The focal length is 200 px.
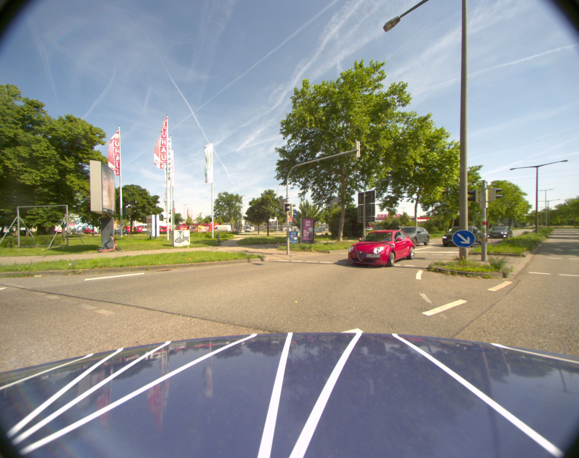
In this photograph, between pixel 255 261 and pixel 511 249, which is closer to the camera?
pixel 255 261

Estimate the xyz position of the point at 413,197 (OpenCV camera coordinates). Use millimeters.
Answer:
(17016, -4633, 28194)

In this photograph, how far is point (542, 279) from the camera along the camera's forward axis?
643 centimetres

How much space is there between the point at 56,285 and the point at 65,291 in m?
1.10

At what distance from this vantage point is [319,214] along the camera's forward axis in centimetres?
2480

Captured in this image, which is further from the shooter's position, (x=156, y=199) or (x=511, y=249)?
(x=156, y=199)

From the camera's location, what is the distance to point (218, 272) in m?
7.97

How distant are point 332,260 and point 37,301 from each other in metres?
10.2

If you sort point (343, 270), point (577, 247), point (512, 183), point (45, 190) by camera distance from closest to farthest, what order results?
point (343, 270) → point (577, 247) → point (45, 190) → point (512, 183)

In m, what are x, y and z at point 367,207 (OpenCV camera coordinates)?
(7.22, -2.26, 19.12)

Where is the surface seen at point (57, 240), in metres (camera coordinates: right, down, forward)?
(-18.58, 0.74, 16.22)

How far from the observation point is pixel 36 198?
27.8 metres

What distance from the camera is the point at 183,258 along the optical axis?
992cm

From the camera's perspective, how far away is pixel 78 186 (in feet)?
91.4

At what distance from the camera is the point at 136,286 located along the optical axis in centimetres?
619

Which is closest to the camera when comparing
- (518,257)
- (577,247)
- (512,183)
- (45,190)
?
(518,257)

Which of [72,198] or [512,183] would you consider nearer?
[72,198]

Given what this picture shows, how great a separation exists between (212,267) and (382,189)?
24.9m

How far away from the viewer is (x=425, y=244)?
1746 centimetres

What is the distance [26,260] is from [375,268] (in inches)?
699

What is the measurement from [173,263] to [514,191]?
8735 cm

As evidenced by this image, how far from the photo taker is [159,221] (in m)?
19.2

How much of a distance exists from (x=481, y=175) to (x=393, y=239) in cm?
3516
